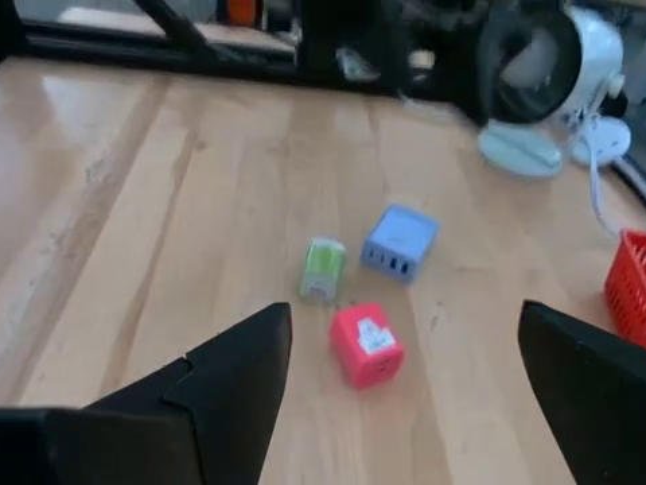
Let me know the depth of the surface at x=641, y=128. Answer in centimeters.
248.0 centimeters
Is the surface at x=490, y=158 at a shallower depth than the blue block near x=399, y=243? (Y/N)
N
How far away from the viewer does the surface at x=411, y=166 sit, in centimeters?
44.7 centimeters
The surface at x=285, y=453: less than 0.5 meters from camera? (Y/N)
Y
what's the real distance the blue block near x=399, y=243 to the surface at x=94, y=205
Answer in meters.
0.240 meters
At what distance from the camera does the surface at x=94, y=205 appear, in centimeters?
35.7 centimeters
